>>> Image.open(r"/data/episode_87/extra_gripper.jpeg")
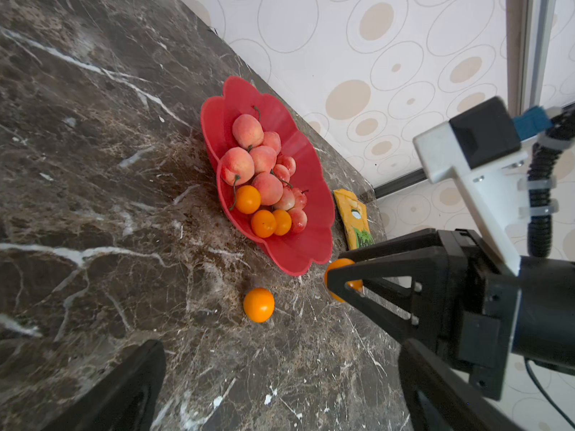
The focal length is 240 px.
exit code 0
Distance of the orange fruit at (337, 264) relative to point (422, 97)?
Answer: 57.3 centimeters
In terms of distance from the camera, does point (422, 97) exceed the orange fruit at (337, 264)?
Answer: Yes
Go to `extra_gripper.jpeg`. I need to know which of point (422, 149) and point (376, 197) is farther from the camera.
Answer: Point (376, 197)
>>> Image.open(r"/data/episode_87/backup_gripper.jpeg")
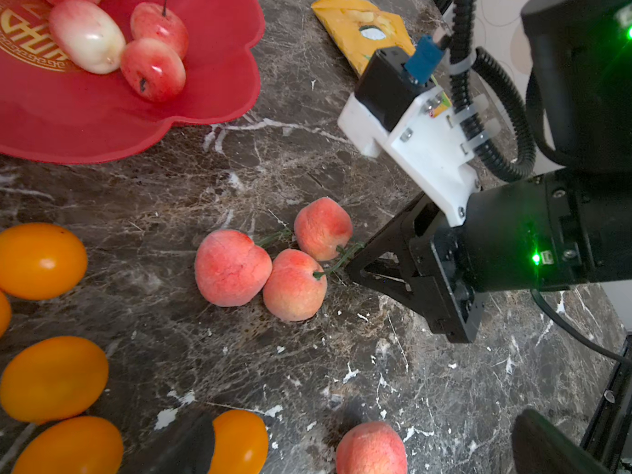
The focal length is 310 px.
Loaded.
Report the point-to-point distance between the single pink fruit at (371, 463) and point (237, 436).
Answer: 7.3 centimeters
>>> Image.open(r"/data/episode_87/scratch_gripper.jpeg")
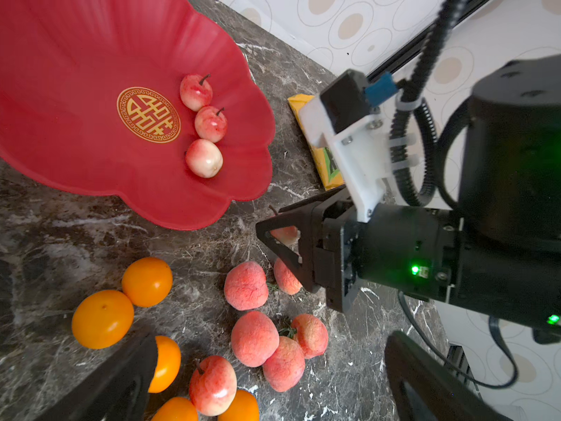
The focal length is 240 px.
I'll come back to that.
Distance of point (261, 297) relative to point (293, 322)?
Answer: 7.3 centimeters
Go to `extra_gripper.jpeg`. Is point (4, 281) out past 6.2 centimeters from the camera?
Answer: Yes
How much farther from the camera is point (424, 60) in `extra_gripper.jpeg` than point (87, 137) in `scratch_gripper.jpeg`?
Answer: 32.5 centimeters
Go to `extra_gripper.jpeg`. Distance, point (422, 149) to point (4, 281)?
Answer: 25.9 centimeters
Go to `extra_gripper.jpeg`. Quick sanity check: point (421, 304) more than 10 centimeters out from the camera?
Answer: Yes
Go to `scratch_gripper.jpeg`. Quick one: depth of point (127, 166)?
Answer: 20.2 centimeters
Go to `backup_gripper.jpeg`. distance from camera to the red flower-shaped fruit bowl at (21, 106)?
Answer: 20.6 centimeters
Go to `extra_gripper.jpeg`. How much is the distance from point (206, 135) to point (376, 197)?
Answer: 81.0 centimeters
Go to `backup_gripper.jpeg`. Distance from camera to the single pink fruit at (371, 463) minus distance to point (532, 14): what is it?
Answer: 6.0 centimeters
